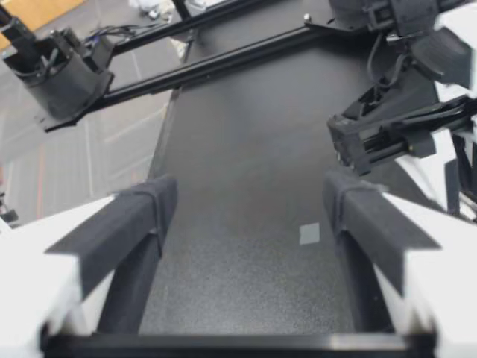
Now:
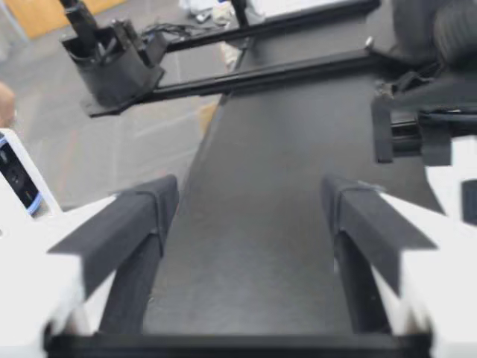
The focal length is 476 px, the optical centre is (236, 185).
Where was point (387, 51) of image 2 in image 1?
[326, 24]
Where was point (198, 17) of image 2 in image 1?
[151, 14]
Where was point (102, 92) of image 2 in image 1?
[53, 105]
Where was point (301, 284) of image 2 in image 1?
[268, 266]
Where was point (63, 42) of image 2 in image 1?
[5, 60]
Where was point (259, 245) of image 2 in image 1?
[224, 234]
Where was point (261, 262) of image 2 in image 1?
[228, 250]
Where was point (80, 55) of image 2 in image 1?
[24, 71]
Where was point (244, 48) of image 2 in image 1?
[190, 40]
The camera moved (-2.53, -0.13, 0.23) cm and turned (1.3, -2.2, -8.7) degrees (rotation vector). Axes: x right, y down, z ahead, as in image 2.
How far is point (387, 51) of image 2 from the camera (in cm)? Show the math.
Match in image 1: (326, 24)
Lens distortion: small
Without the rotation = (326, 24) rotated by (-1.3, 2.2, 8.7) degrees = (367, 51)
Disparity in x = 367 - 387 = -20 px
Pixels from centre = 367 - 236 = 131 px
Depth = (focal length * move right - pixels from centre * move ahead) / disparity = (476 * (-2.53) - 131 * 0.23) / (-20) = (-1204.28 - 30.13) / (-20) = -1234.41 / (-20) = 61.7 cm
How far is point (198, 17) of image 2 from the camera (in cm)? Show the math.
Match in image 1: (151, 14)
Lens distortion: small
Without the rotation = (151, 14) rotated by (-1.3, 2.2, 8.7) degrees = (196, 18)
Disparity in x = 196 - 198 = -2 px, too small to triangulate
Estimated depth ~ 293.6 cm
